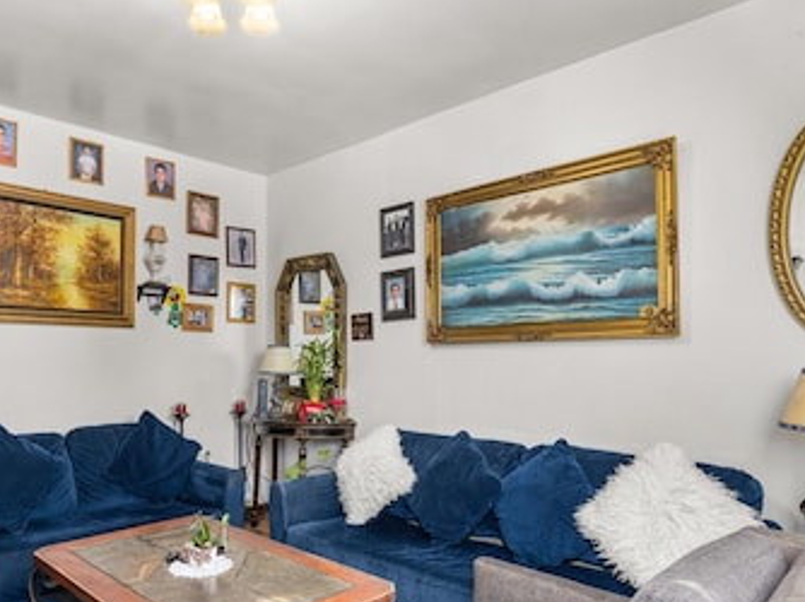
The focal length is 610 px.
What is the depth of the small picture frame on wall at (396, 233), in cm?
384.8
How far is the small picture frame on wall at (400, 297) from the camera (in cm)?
386.9
